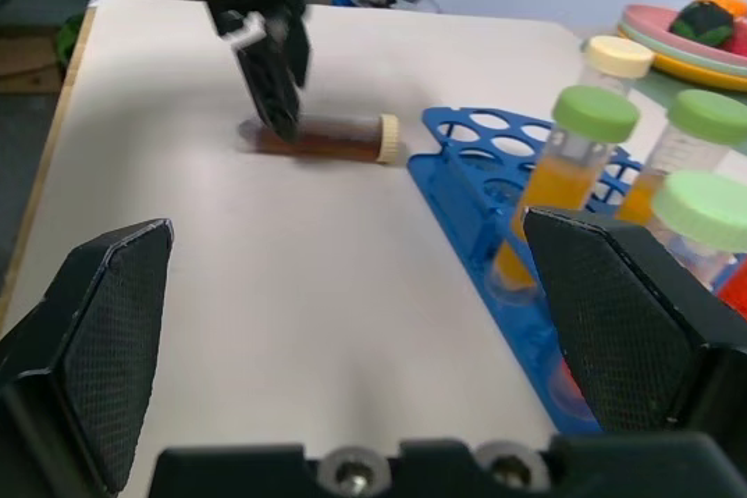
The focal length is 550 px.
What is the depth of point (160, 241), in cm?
9.6
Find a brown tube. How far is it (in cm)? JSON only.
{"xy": [356, 139], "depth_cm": 37.5}
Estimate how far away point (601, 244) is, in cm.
7.8
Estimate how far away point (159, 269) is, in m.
0.095
